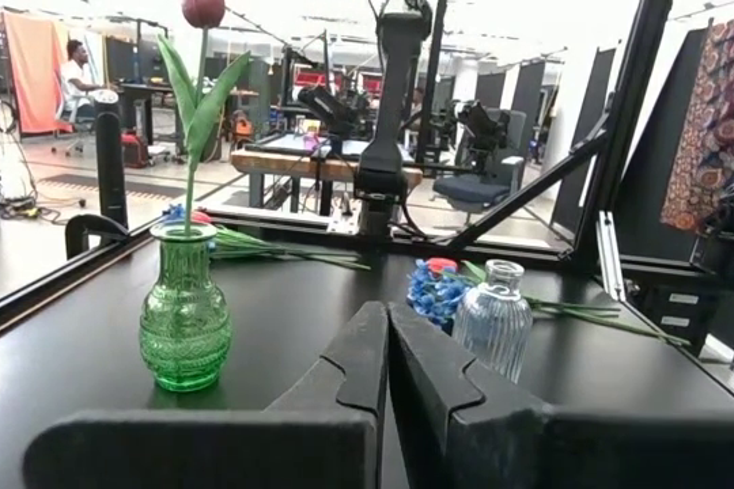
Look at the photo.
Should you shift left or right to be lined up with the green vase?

left

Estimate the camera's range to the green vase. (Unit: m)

0.346 m

